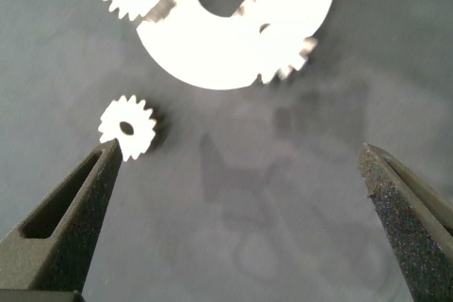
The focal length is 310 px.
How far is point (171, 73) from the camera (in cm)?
22.0
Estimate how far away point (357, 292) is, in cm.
22.6
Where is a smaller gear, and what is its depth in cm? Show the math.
Location: (127, 125)
Opposite edges: (106, 108), (150, 143)
Apparent span = √((150 - 106)² + (143 - 108)²) = 56 px
Physical span ≈ 4.0 cm
Depth = focal length · physical span / apparent span = 310 · 4.0 / 56 = 22.1 cm
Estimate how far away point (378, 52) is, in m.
0.198
